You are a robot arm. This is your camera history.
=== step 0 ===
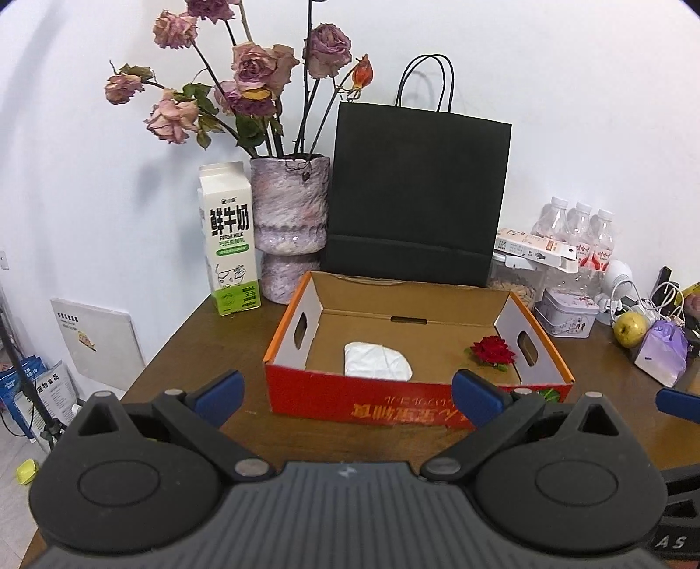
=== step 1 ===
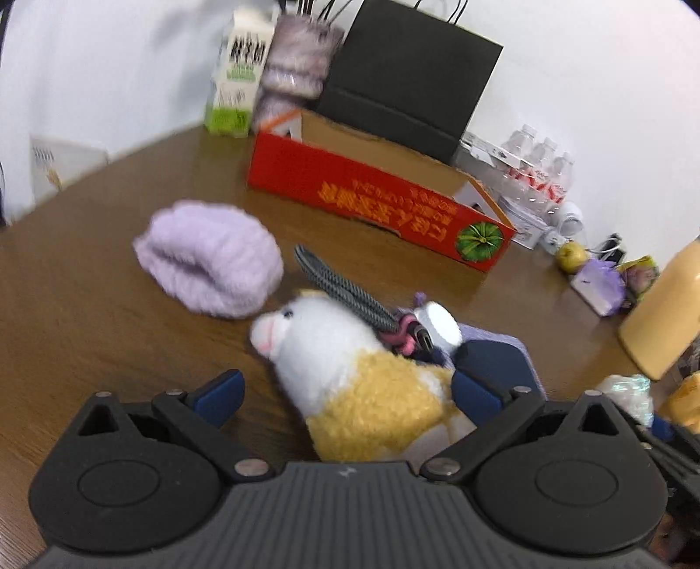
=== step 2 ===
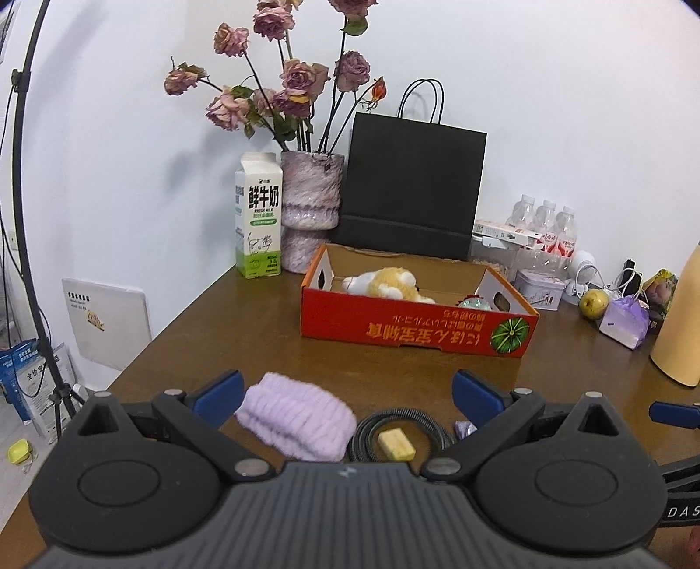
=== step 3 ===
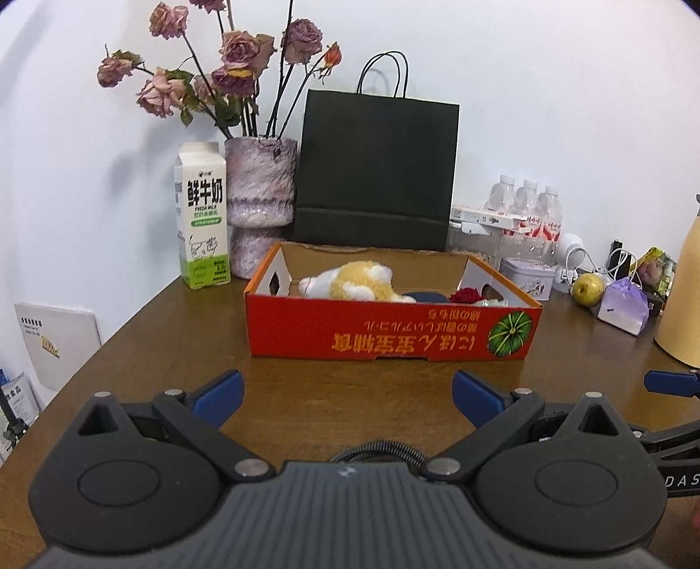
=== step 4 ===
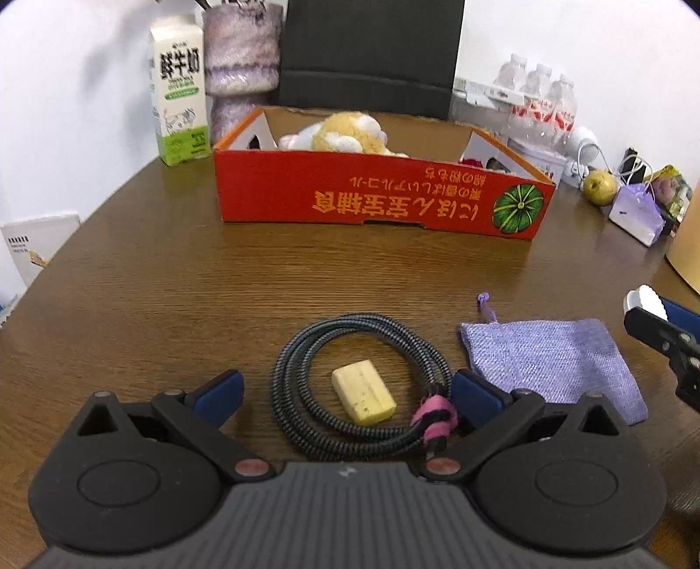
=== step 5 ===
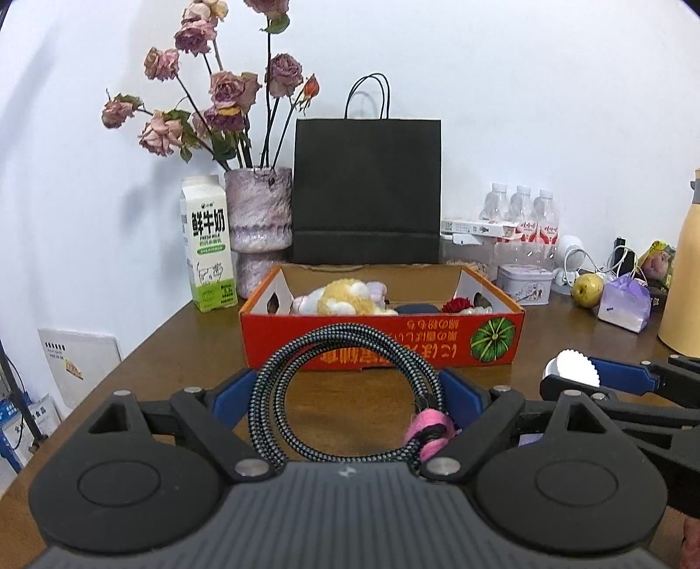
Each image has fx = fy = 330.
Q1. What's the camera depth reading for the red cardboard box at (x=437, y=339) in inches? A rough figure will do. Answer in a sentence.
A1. The red cardboard box at (x=437, y=339) is at a depth of 14 inches.

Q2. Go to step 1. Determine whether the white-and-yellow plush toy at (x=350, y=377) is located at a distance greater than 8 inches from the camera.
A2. no

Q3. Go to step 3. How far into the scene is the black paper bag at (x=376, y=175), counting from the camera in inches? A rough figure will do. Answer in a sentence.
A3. From the lens, the black paper bag at (x=376, y=175) is about 19 inches away.

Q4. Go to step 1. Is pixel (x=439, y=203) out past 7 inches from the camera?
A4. yes

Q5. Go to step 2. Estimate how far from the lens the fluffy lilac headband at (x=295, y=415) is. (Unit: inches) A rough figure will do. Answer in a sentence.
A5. The fluffy lilac headband at (x=295, y=415) lies at roughly 9 inches from the camera.

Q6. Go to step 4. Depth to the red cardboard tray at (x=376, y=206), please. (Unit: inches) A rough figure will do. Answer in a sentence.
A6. The camera is separated from the red cardboard tray at (x=376, y=206) by 11 inches.

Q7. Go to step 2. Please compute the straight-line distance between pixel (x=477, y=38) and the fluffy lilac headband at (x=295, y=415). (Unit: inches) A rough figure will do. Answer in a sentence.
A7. Measured point to point, pixel (x=477, y=38) and the fluffy lilac headband at (x=295, y=415) are 31 inches apart.

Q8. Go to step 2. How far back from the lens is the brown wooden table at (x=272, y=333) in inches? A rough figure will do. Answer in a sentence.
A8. From the lens, the brown wooden table at (x=272, y=333) is about 17 inches away.

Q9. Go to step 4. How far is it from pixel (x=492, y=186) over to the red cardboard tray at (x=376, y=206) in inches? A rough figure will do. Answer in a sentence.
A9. In the real scene, pixel (x=492, y=186) and the red cardboard tray at (x=376, y=206) are separated by 4 inches, point to point.

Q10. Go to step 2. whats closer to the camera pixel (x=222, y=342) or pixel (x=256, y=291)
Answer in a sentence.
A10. Of pixel (x=222, y=342) and pixel (x=256, y=291), the shallower in depth is pixel (x=222, y=342).

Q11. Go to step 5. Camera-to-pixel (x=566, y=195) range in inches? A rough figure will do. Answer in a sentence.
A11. Along the camera's viewing axis, pixel (x=566, y=195) is 24 inches out.

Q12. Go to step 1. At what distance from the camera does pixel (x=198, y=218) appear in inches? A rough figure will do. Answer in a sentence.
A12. In camera coordinates, pixel (x=198, y=218) has a depth of 7 inches.

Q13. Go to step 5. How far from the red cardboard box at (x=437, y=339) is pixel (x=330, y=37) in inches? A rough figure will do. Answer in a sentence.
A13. The real-world distance between pixel (x=330, y=37) and the red cardboard box at (x=437, y=339) is approximately 24 inches.

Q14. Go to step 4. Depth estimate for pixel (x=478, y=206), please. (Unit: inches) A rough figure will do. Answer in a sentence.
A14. From the lens, pixel (x=478, y=206) is about 11 inches away.

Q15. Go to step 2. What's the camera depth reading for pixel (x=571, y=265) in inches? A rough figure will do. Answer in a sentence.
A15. The distance from the camera to pixel (x=571, y=265) comes out to 26 inches.

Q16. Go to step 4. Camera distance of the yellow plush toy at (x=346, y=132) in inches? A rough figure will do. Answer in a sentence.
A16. The distance between the lens and the yellow plush toy at (x=346, y=132) is 10 inches.

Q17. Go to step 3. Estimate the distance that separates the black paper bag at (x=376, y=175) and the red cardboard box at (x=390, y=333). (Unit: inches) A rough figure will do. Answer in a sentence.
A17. Measured in 3D, the distance from the black paper bag at (x=376, y=175) to the red cardboard box at (x=390, y=333) is 11 inches.

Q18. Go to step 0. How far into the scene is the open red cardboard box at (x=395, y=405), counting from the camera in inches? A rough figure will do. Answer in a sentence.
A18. Relative to the camera, the open red cardboard box at (x=395, y=405) sits at a depth of 12 inches.

